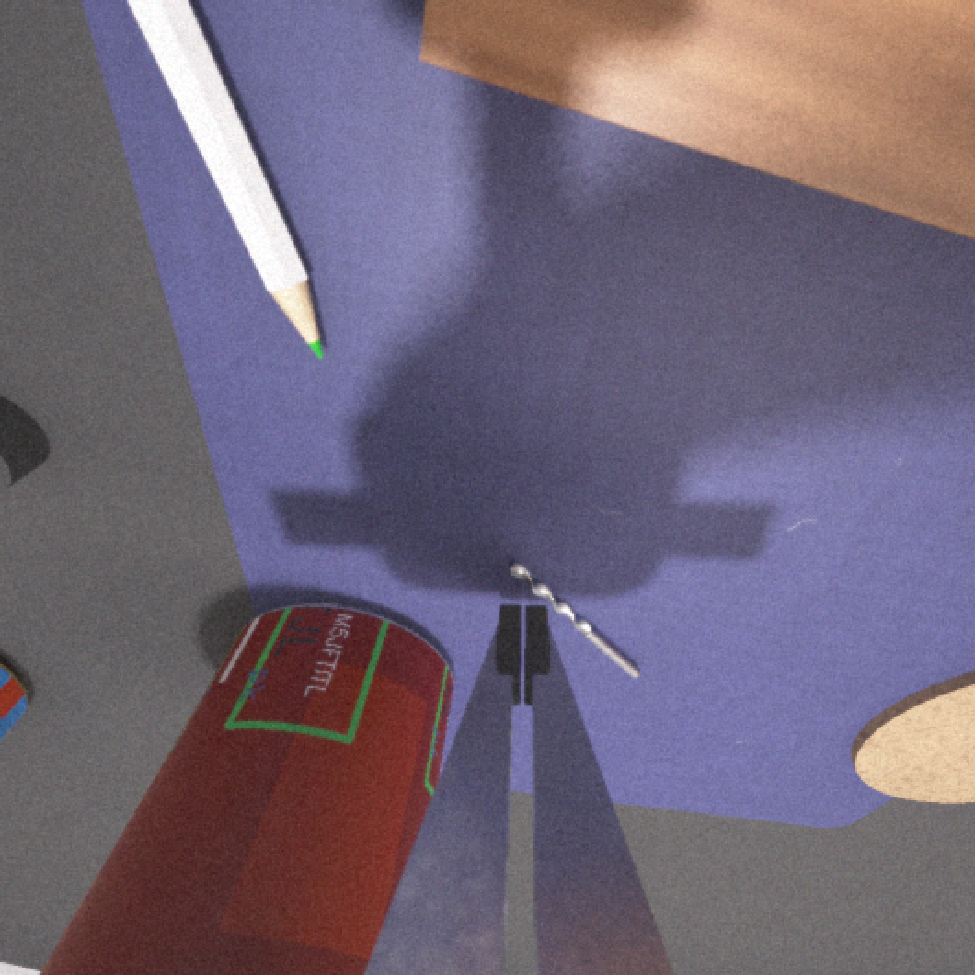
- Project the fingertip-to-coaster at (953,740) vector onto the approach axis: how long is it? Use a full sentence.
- In the pointing direction, the distance still to close between the jaws and the coaster at (953,740) is 1.3 cm.
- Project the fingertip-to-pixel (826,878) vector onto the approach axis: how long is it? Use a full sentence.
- In the pointing direction, the distance still to close between the jaws and pixel (826,878) is 4.9 cm.
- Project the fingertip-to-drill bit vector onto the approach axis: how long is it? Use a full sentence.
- In the pointing direction, the distance still to close between the jaws and the drill bit is 0.7 cm.
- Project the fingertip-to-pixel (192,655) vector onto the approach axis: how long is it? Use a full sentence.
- In the pointing direction, the distance still to close between the jaws and pixel (192,655) is 2.0 cm.
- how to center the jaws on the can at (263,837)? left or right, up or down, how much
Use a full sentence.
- The planar move that aligns the end effector with the can at (263,837) is 5.3 cm to the left and 1.6 cm down.
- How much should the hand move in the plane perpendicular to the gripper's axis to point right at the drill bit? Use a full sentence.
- For a straight-on approach to the drill bit, shift the end effector 1.6 cm to the right and 0.8 cm down.
